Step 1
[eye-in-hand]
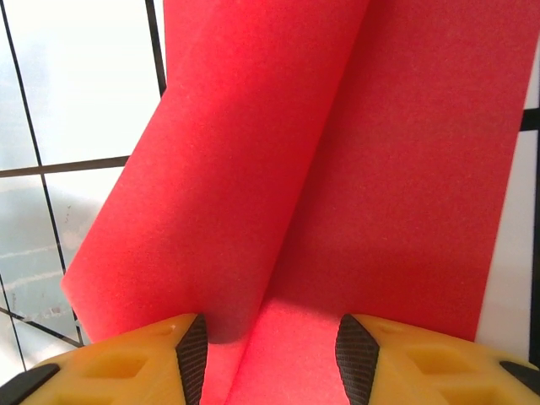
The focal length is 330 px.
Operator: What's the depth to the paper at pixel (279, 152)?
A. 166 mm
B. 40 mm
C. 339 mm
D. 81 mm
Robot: D
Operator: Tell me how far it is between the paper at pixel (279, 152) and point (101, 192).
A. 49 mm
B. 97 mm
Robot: B
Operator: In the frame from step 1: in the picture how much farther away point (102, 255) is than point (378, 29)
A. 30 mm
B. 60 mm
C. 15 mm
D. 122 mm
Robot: A
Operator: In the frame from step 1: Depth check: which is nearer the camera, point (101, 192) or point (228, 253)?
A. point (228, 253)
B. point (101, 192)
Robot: A
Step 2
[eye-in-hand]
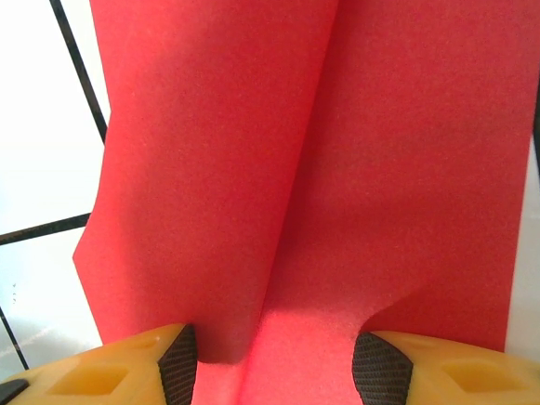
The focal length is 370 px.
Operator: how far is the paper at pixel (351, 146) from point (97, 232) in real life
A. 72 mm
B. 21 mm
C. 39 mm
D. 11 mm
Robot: A
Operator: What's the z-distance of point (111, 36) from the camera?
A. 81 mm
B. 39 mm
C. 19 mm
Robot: A
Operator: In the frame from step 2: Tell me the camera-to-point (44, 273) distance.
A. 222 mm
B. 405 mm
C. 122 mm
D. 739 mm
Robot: C
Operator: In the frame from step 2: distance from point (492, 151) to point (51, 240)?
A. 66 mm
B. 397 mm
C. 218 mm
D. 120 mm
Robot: D
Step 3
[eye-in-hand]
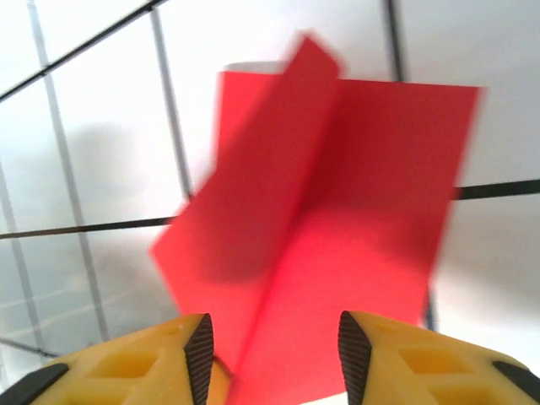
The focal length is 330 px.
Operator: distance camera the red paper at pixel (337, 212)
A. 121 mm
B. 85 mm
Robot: A
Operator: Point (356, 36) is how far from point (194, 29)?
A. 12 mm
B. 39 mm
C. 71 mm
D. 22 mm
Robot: C
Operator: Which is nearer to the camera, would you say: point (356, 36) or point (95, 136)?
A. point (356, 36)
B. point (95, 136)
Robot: A
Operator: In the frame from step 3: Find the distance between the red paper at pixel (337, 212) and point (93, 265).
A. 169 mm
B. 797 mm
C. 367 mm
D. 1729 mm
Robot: A
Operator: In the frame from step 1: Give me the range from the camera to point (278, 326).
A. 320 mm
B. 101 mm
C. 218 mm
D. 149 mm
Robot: B
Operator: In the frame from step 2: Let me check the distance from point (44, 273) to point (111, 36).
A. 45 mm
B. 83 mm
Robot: B
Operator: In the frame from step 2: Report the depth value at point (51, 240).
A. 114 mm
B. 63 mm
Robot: A
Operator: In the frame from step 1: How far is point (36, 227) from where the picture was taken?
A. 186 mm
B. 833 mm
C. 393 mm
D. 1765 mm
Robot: A
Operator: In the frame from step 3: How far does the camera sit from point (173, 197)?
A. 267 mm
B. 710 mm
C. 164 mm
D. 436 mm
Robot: C
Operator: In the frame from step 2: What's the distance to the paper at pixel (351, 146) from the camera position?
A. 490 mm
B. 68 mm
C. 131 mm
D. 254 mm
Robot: B
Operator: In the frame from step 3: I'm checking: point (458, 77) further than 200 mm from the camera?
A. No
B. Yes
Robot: A
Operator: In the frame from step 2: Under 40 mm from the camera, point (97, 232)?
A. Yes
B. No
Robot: B
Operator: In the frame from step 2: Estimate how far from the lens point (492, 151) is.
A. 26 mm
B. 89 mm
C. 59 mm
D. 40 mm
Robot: C
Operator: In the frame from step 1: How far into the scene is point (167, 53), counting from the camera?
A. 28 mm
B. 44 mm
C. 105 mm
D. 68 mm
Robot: C
